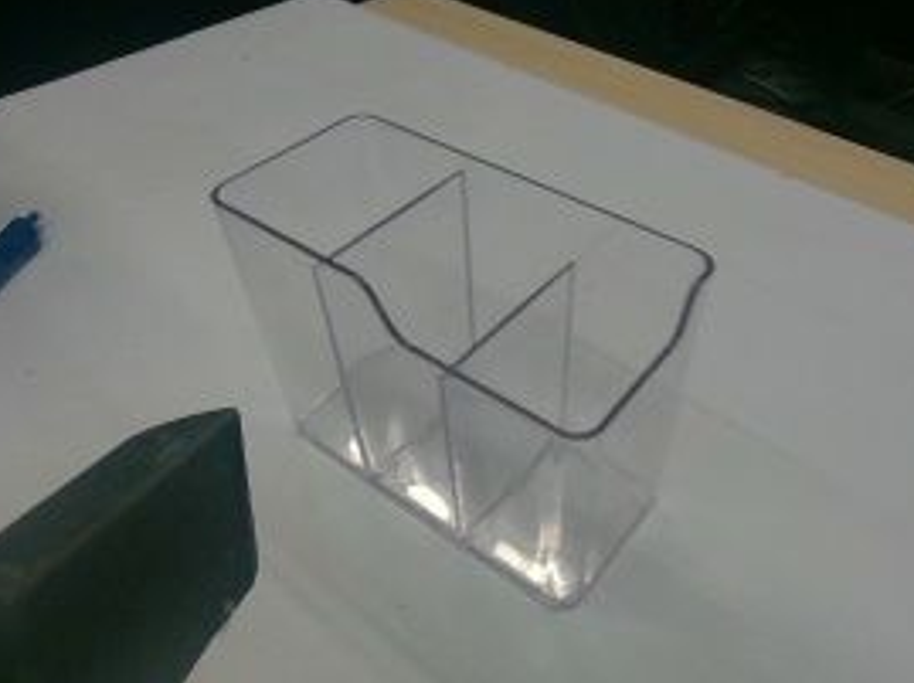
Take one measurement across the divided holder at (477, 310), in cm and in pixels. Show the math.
Physical size ≈ 11.1 cm
Opposite edges: (377, 486), (505, 175)
Size in pixels = √((505 - 377)² + (486 - 175)²) = 336 px
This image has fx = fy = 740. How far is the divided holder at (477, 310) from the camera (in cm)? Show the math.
Depth = focal length · physical size / size in pixels = 740 · 11.1 / 336 = 24.4 cm
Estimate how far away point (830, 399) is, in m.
0.290
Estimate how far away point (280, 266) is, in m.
0.197
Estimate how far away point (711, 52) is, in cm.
175.4
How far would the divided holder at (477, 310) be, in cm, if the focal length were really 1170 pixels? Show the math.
Depth = focal length · physical size / size in pixels = 1170 · 11.1 / 336 = 38.7 cm
